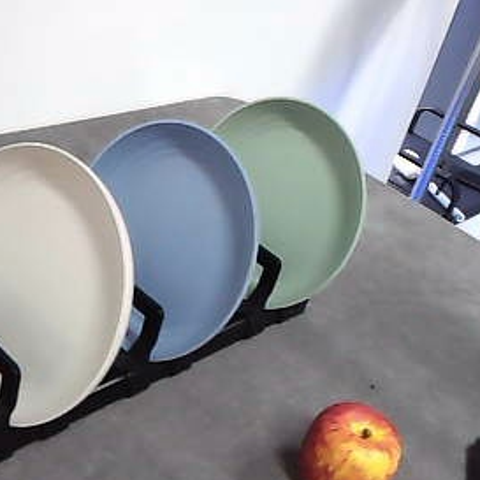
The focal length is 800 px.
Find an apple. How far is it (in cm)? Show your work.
Position in the image: (352, 447)
Endpoints: (306, 434), (392, 478)
Size in the image = √((392 − 306)² + (478 − 434)²) = 97 px
Actual size ≈ 6.9 cm
Depth = focal length × actual size ÷ size in the image = 800 × 6.9 ÷ 97 = 56.9 cm
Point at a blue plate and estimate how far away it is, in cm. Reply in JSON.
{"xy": [180, 189], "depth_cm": 67.3}
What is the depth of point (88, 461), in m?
0.588
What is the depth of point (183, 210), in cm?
66.9
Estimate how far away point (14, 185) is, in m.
0.600
